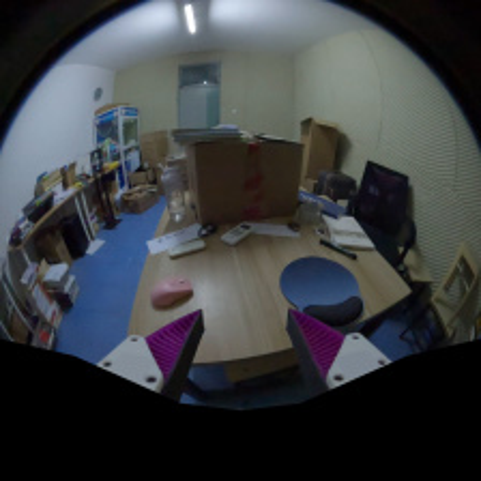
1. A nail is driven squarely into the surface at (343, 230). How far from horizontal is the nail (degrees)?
88°
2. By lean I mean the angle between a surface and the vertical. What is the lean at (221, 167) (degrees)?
1°
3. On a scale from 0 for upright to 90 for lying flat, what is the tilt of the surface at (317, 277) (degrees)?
90°
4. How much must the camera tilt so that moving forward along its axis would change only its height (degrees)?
56°
